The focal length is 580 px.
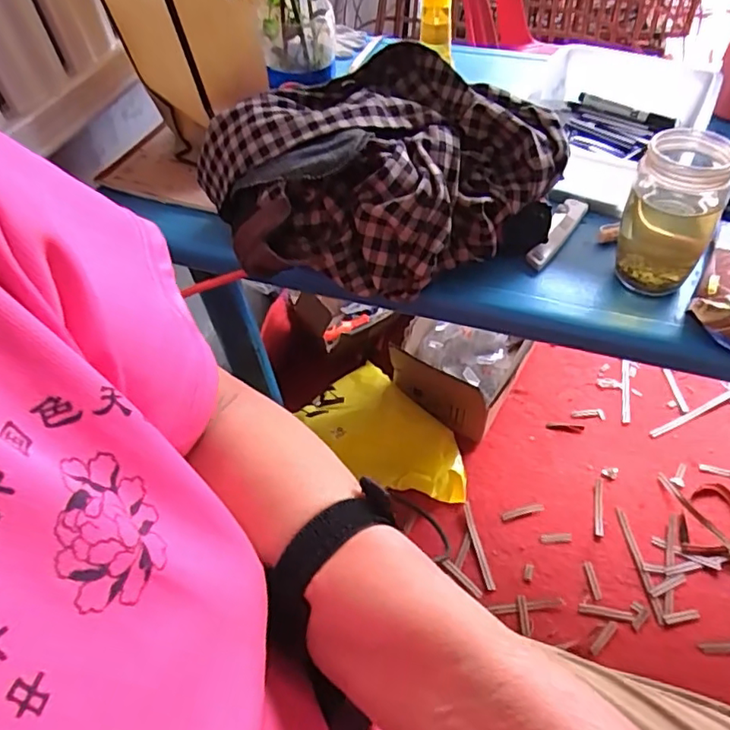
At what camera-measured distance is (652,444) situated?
956 millimetres

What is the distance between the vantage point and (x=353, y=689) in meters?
0.249

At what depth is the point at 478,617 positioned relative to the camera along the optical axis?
231 mm

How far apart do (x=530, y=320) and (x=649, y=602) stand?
0.534 meters

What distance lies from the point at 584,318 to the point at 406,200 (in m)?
0.203

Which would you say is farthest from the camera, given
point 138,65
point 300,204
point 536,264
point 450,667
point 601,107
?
point 601,107

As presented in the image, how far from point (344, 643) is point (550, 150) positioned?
425mm

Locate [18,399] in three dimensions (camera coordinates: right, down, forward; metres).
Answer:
(-0.103, 0.010, 0.180)

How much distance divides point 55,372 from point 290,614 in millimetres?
166

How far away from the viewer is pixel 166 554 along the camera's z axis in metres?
0.209

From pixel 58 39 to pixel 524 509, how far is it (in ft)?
2.794

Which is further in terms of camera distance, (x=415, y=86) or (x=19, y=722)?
(x=415, y=86)

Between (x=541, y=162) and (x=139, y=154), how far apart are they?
1.543ft

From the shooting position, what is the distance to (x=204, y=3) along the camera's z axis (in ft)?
1.753

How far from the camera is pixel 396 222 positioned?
45.6 cm

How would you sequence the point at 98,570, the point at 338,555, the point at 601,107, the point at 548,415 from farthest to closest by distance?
the point at 548,415
the point at 601,107
the point at 338,555
the point at 98,570

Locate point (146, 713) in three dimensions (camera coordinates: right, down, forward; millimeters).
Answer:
(-66, 106, 189)

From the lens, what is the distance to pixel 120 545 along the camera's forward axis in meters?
0.192

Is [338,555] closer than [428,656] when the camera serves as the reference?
No

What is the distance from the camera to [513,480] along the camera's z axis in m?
0.935

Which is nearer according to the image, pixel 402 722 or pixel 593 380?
pixel 402 722

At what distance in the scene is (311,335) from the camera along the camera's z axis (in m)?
1.034

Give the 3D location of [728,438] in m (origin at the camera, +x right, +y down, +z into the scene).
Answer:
(0.618, 0.124, 0.956)
